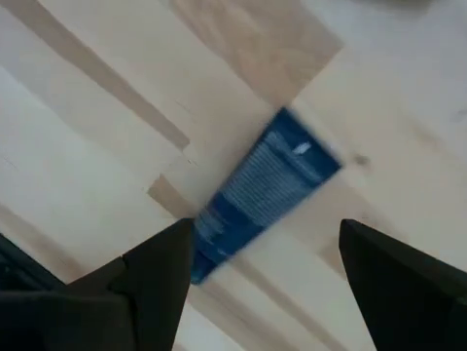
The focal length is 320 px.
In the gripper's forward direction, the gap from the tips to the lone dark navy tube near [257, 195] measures 5.4 cm.
